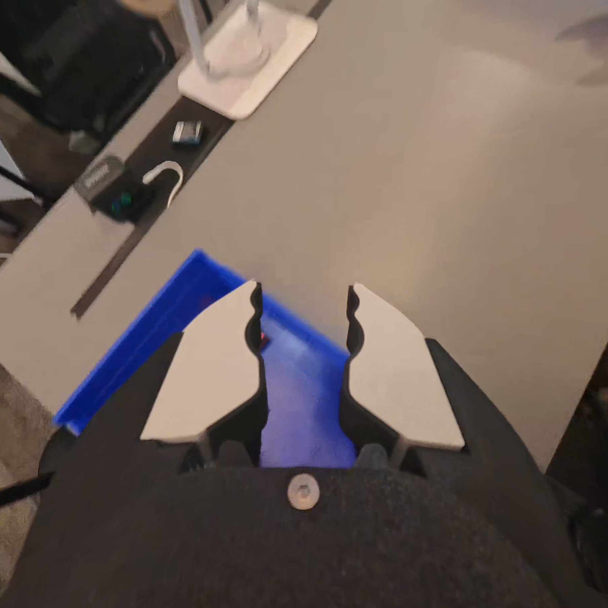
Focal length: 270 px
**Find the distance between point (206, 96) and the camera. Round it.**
About 18 inches.

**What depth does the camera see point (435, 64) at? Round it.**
Roughly 16 inches from the viewpoint.

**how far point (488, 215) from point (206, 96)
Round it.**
It's about 19 inches.

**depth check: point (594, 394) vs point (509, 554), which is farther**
Point (594, 394), by depth.

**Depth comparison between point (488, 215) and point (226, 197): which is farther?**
It would be point (226, 197).

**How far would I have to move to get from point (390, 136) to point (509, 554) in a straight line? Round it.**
That's roughly 18 inches.

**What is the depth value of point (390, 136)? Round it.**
16 inches from the camera.

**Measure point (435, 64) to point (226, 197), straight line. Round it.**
My estimate is 15 inches.

